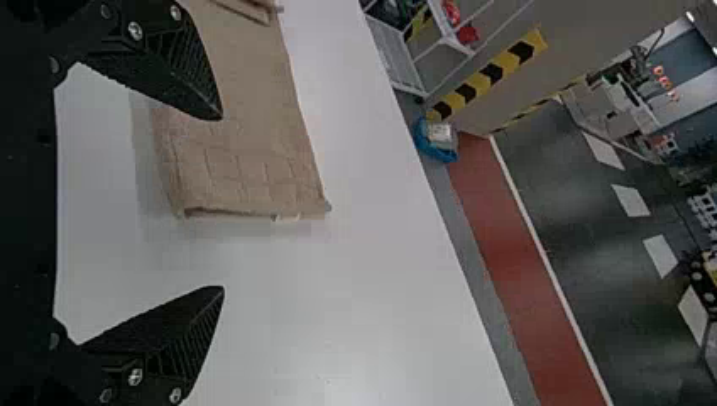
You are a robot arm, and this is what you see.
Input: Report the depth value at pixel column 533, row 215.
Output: 296.9 cm or so.
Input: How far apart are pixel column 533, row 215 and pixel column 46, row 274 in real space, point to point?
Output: Straight line: 322.5 cm.
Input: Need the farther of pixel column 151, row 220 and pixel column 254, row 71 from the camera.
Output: pixel column 254, row 71
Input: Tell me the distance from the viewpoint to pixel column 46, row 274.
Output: Roughly 9.4 cm.
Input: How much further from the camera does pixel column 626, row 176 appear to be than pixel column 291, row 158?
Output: 630.5 cm farther.
